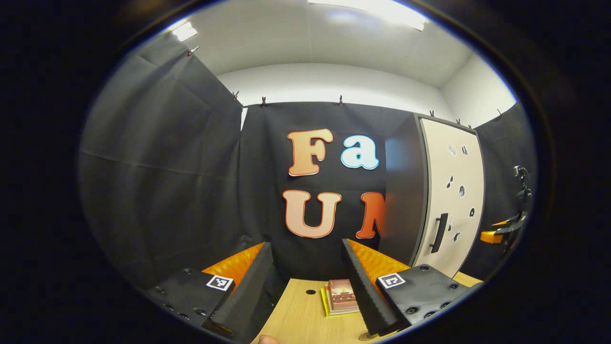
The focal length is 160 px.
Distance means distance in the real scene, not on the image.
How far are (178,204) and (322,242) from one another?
752 mm

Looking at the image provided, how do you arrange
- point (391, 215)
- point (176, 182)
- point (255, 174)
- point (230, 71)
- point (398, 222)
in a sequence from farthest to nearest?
point (230, 71), point (255, 174), point (391, 215), point (398, 222), point (176, 182)

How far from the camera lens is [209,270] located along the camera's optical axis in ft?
0.241

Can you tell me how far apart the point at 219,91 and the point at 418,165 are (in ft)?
3.332

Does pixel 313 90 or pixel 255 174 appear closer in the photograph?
pixel 255 174

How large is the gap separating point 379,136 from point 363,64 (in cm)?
156.7

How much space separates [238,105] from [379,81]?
163.7 centimetres

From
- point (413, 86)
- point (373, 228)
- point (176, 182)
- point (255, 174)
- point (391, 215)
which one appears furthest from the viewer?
point (413, 86)

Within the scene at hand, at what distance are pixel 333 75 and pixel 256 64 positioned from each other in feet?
3.830

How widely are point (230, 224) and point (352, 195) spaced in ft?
2.244

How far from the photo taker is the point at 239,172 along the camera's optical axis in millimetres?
844

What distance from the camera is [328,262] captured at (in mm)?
752

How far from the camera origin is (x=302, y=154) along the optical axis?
869 mm

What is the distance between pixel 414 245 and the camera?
339 millimetres

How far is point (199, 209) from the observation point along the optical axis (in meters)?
0.530

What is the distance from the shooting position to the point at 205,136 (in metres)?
0.590

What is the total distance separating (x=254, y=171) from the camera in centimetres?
86.2

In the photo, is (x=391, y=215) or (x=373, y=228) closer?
(x=391, y=215)

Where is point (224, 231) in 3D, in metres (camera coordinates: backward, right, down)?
(-0.648, -0.410, 0.338)

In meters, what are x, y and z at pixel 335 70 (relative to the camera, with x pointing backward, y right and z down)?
(-1.445, 0.380, -1.431)

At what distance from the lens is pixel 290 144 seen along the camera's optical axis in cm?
87.9

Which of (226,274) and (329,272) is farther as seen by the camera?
(329,272)

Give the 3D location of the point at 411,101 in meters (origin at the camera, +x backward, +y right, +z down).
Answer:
(-1.276, 1.276, -0.978)
